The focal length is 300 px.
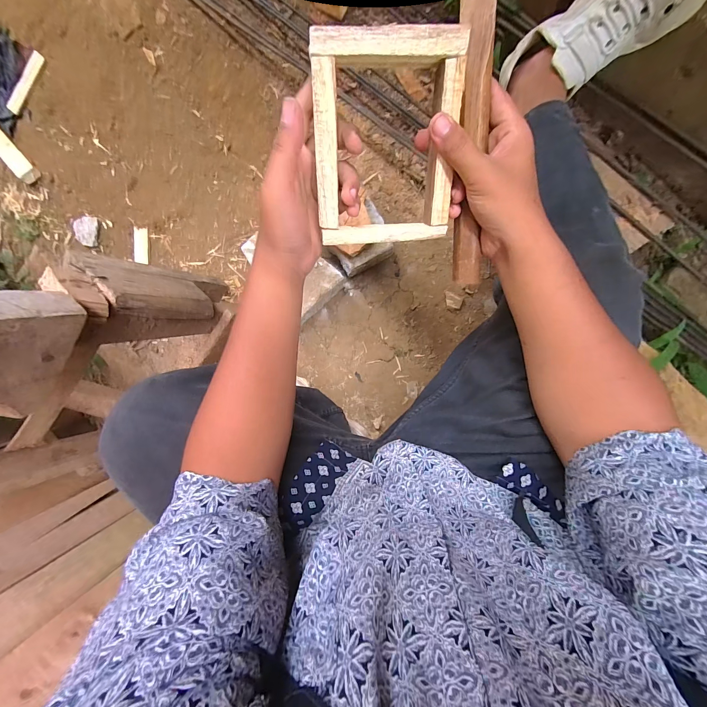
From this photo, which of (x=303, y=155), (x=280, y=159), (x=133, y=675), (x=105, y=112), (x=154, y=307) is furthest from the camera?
(x=105, y=112)

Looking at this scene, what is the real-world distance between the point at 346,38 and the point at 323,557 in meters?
0.412

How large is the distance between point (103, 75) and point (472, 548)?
1.231 m

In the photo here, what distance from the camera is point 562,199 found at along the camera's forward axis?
0.400 m

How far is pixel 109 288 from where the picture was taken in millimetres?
396

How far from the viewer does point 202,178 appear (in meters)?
0.751

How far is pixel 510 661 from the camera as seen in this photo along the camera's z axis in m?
0.170

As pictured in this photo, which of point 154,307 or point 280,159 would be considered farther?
point 154,307

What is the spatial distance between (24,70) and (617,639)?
143.8cm

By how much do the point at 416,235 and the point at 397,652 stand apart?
1.072 feet

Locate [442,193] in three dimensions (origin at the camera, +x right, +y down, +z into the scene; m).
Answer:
(0.084, -0.151, 0.283)

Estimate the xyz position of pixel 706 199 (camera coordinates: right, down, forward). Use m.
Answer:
(0.664, -0.289, 0.563)

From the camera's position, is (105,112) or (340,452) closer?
(340,452)

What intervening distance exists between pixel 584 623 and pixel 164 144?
3.585 feet

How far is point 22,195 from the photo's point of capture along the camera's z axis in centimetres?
82.7

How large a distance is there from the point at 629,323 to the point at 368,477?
0.319m

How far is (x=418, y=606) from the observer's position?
21.0 cm

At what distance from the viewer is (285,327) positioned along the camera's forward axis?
287mm

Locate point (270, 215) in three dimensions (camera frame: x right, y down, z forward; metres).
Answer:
(-0.067, -0.112, 0.243)

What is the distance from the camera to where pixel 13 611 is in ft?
1.538

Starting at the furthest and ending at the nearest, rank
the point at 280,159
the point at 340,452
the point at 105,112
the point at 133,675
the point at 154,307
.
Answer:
the point at 105,112 > the point at 154,307 > the point at 340,452 > the point at 280,159 > the point at 133,675

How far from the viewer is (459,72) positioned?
244 mm
